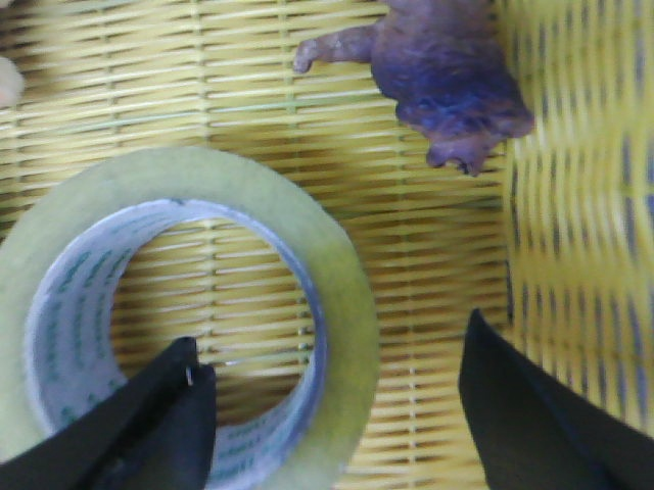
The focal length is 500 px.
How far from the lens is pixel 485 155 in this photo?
17.3 centimetres

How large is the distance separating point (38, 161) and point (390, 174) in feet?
0.437

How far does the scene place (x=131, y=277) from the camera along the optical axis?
19.2 centimetres

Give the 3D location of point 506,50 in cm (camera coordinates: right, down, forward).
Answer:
(6.3, -6.3, 17.5)

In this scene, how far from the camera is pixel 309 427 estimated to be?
13.9cm

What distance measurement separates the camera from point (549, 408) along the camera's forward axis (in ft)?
0.259

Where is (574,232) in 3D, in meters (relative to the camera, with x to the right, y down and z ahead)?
(0.077, 0.000, 0.157)

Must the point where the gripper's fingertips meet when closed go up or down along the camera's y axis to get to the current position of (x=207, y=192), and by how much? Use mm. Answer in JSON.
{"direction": "up", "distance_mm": 43}

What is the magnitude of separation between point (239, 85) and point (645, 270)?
14.4 centimetres

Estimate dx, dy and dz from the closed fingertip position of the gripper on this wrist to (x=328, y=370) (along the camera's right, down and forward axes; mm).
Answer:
(-2, 6, 22)

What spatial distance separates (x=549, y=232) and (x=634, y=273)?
3.1cm

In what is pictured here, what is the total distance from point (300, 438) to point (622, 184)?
11.3 centimetres

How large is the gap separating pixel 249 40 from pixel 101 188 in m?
0.083

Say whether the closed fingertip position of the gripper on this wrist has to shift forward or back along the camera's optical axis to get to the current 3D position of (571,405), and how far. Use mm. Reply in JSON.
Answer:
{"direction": "back", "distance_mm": 36}

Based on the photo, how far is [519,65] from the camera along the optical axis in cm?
17.1

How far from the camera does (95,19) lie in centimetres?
18.7

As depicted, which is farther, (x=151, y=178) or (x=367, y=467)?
(x=367, y=467)

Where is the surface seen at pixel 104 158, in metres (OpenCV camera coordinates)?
(-0.083, -0.028, 0.191)

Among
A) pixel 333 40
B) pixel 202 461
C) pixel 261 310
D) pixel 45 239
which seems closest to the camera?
pixel 202 461

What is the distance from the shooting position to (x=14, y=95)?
0.175 metres

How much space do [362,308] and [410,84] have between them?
0.233 ft

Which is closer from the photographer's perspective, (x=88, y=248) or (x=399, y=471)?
(x=88, y=248)

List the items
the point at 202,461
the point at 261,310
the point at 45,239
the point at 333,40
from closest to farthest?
the point at 202,461 < the point at 45,239 < the point at 333,40 < the point at 261,310

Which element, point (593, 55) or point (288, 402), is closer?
point (593, 55)

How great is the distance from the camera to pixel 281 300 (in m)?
0.191

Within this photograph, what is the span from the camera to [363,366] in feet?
0.456

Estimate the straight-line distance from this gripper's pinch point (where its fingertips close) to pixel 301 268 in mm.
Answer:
33
